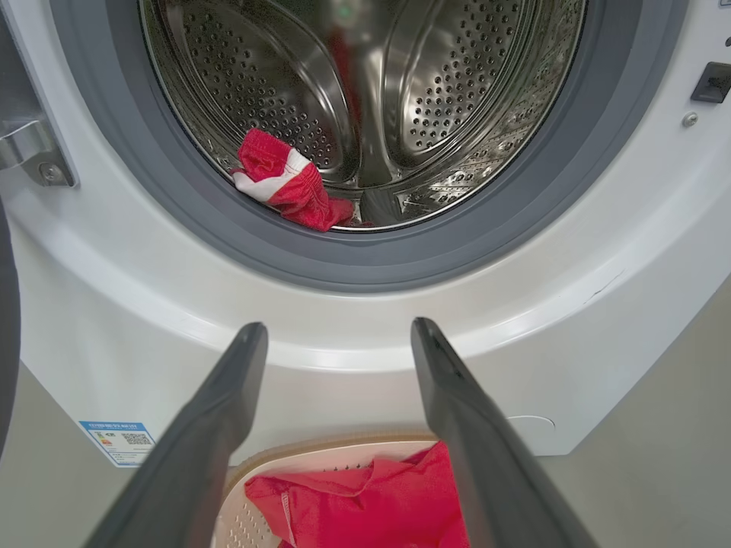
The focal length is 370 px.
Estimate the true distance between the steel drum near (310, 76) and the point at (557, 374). 472 mm
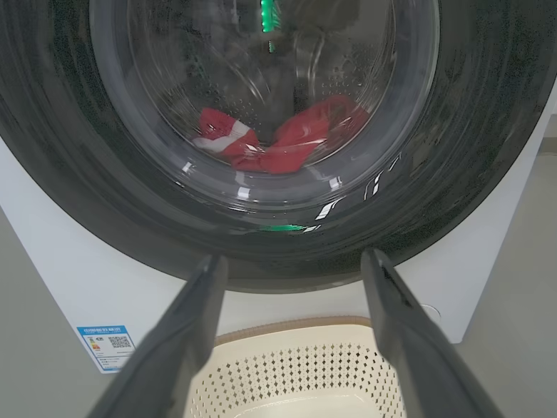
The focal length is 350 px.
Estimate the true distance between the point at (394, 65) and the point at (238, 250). 249 mm
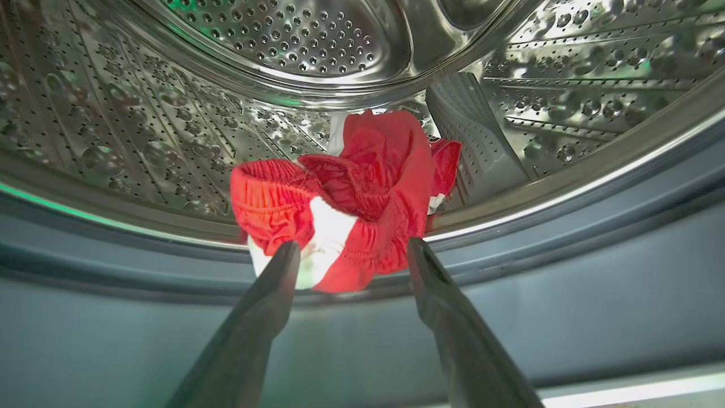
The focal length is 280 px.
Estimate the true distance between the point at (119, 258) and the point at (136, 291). 16 mm
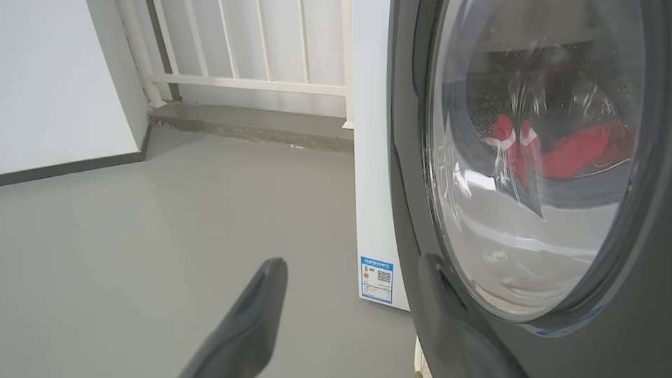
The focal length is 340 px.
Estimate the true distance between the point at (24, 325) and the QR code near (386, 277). 756 mm
